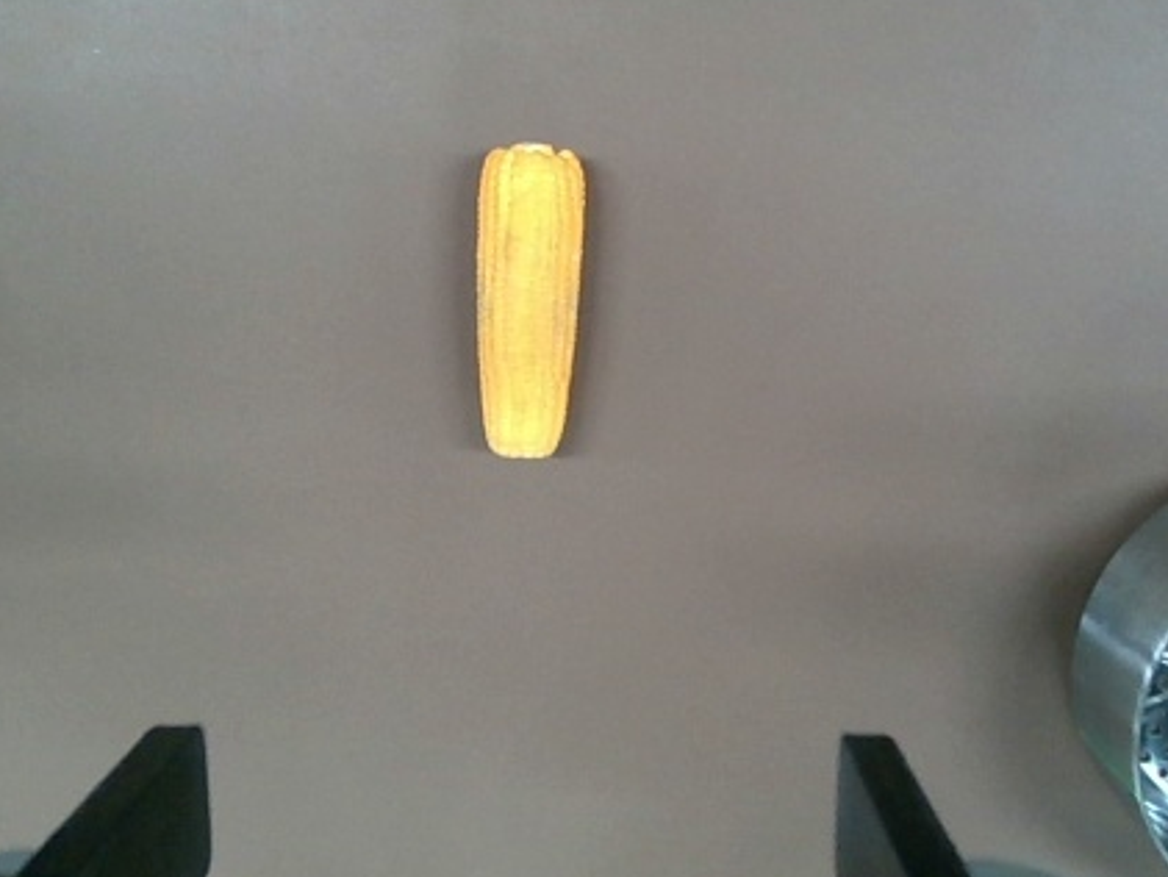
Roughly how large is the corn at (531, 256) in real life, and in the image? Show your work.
Real size ≈ 15.4 cm
Edge pixels: (531, 142), (531, 456)
Size in pixels = 456 - 142 = 314 px
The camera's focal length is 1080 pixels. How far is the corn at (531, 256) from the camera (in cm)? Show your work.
Depth = focal length × real size / size in pixels = 1080 × 15.4 / 314 = 53.0 cm
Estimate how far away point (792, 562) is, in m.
0.584
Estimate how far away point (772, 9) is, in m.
0.528
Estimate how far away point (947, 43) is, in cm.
52.9
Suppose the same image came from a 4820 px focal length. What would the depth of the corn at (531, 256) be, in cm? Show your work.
Depth = focal length × real size / size in pixels = 4820 × 15.4 / 314 = 236.4 cm
